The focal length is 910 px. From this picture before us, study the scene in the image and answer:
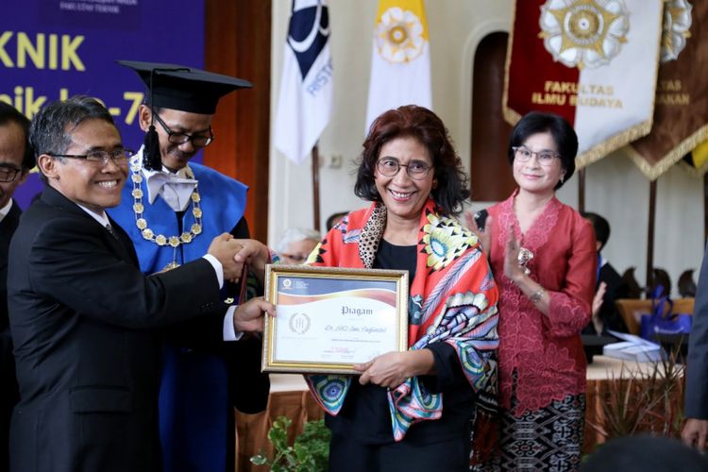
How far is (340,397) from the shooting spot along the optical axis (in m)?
2.42

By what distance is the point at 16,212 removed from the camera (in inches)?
104

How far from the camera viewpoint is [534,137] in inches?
118

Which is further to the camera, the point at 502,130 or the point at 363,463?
the point at 502,130

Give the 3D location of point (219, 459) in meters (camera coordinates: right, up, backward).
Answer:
(-0.40, -0.66, -2.69)

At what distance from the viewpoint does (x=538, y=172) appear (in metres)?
2.96

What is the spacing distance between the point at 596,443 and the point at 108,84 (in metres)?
3.80

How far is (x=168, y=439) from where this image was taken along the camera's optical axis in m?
2.64

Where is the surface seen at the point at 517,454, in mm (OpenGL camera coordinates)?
(517, -689, -2875)

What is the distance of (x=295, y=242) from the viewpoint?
16.3 ft

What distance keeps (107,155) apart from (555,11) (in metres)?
5.29

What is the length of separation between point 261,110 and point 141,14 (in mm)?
1217

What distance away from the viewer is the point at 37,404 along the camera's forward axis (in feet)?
7.02

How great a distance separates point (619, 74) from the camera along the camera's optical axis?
6.89 metres

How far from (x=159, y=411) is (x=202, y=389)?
0.45ft

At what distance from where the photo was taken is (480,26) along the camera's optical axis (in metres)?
7.45

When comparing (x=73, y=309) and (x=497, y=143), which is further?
(x=497, y=143)

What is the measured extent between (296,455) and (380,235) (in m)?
1.21

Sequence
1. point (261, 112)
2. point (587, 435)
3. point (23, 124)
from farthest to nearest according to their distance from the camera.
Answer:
point (261, 112) > point (587, 435) > point (23, 124)

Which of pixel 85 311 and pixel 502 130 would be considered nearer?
pixel 85 311

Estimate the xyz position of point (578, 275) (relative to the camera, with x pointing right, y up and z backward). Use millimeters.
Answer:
(713, -125, -2900)

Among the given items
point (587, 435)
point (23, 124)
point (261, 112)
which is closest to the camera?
point (23, 124)

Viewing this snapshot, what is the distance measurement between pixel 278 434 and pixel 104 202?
1.54 metres
